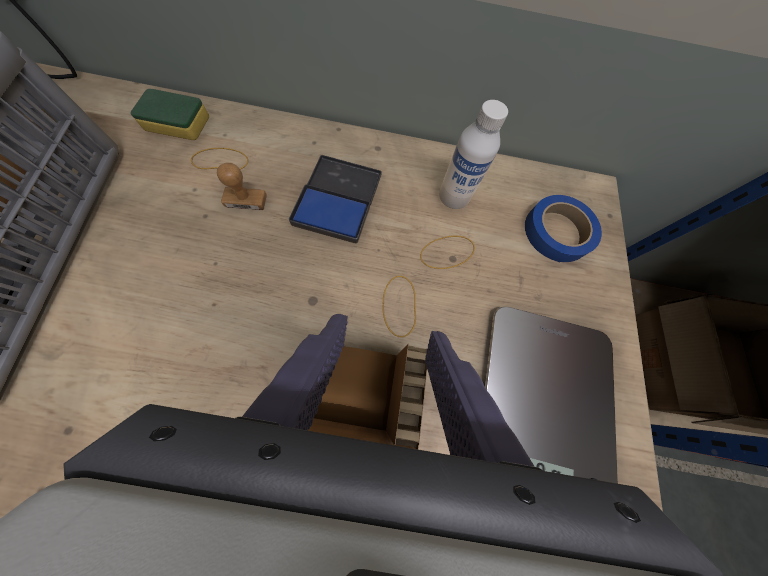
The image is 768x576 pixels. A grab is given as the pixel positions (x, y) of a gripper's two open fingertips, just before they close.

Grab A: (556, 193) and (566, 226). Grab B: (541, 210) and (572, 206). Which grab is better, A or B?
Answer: A

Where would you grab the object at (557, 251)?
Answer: [[570, 241], [590, 259]]

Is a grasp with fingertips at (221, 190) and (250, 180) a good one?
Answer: Yes

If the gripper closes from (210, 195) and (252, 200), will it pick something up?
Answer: No

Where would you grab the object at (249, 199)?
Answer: [[216, 179], [257, 183]]

